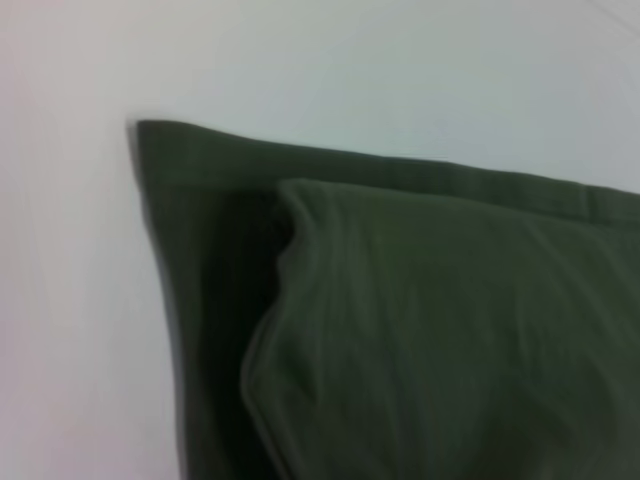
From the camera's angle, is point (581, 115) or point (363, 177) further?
point (581, 115)

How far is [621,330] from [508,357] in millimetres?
86

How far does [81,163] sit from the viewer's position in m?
0.18

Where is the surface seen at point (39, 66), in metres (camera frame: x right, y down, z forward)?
(-0.079, -0.051, 0.177)

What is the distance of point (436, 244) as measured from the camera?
24.7 cm

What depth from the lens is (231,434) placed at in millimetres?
179

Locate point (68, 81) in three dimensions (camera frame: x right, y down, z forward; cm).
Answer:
(-7.2, -4.8, 18.0)

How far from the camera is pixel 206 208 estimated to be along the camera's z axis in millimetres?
194

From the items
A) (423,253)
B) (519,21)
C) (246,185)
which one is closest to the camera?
(246,185)

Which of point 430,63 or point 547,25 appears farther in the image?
point 547,25

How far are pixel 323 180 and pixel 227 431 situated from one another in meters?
0.10

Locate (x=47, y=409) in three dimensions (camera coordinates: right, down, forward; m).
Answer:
(-0.066, 0.042, 0.154)

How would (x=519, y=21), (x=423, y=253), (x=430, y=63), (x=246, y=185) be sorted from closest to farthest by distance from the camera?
(x=246, y=185) → (x=423, y=253) → (x=430, y=63) → (x=519, y=21)

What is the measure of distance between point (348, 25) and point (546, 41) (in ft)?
0.51

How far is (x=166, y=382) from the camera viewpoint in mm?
173

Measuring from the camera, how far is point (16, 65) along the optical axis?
173 mm

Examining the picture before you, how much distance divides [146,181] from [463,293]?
13.4cm

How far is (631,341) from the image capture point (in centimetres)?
29.9

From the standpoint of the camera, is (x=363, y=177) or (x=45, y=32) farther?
(x=363, y=177)

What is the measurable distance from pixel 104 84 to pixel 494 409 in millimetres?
181

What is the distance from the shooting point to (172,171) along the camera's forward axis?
0.19m

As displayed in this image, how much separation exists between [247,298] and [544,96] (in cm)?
22.6

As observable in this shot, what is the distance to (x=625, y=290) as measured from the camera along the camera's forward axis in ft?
1.03
